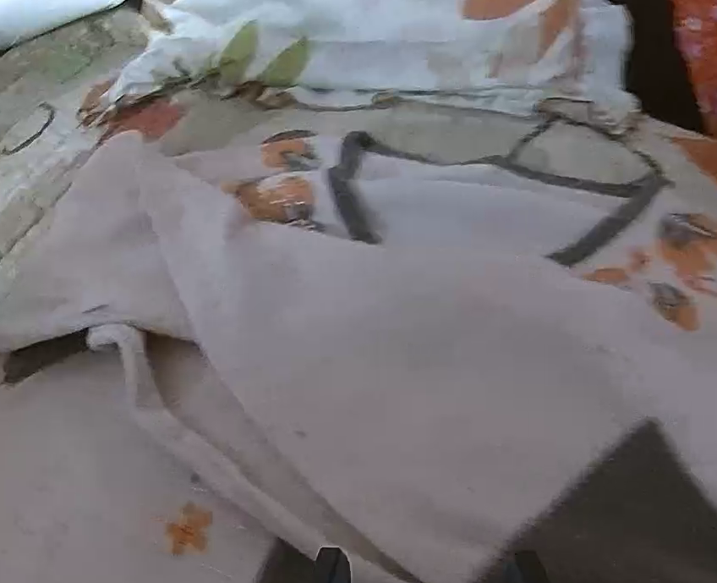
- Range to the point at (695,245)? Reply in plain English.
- The camera is 21.4 cm from the point at (695,245).
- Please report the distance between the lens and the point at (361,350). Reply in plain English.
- The point at (361,350) sits about 18.0 cm away.
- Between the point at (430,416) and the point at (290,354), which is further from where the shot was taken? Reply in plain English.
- The point at (290,354) is the farther one.
